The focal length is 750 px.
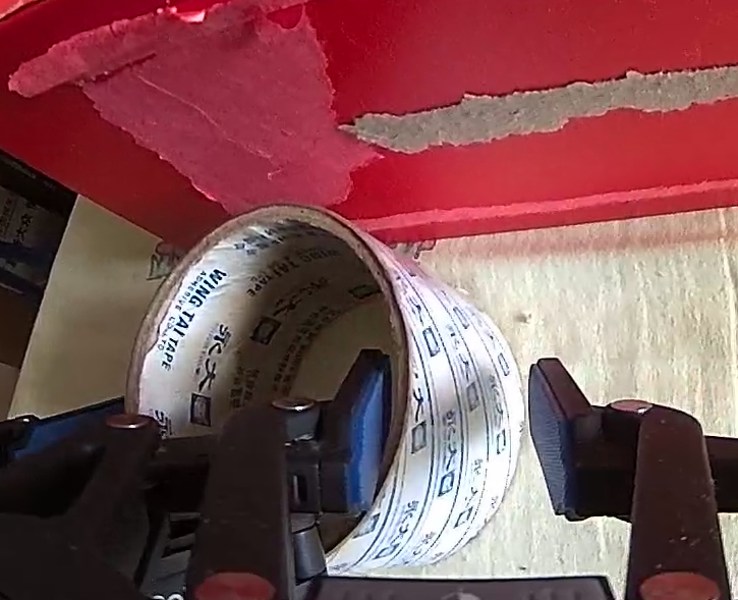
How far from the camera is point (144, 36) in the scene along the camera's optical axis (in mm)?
116

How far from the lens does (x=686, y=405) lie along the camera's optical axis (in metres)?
0.166

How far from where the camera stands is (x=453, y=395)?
0.147 metres

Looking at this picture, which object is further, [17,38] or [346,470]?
[17,38]

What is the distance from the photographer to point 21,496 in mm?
78

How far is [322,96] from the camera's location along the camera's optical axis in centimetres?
14.3

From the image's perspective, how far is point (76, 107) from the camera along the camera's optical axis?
0.524 ft

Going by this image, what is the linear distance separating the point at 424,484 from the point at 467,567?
59 mm

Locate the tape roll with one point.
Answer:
[322,390]

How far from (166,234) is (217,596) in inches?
7.71

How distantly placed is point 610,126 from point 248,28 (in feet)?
0.237

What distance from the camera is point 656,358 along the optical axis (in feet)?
0.571

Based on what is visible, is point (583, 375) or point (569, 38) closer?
point (569, 38)

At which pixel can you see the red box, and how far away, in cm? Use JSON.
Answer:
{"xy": [668, 13], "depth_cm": 10.5}

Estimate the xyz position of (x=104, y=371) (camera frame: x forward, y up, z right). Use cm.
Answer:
(28.1, -3.0, -10.2)

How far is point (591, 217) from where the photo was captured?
18.6 centimetres

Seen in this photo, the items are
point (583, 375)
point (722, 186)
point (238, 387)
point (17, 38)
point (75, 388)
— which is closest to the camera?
point (17, 38)

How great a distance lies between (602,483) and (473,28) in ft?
0.239

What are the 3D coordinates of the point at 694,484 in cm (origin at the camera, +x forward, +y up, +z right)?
(7.4, -2.1, 3.4)
